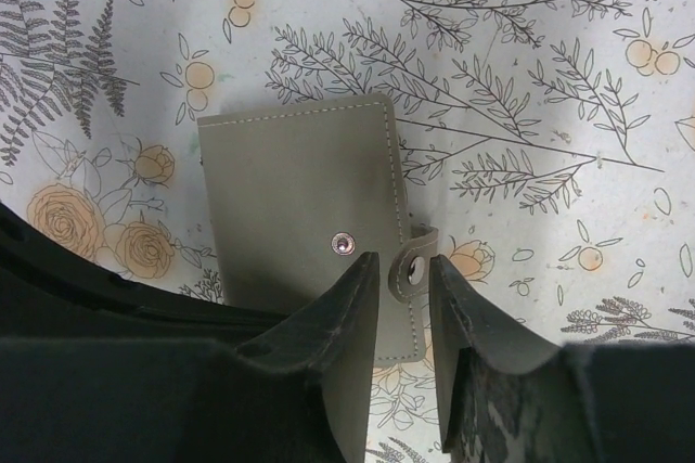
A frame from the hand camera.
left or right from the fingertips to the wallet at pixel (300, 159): left
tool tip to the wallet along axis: 4 centimetres
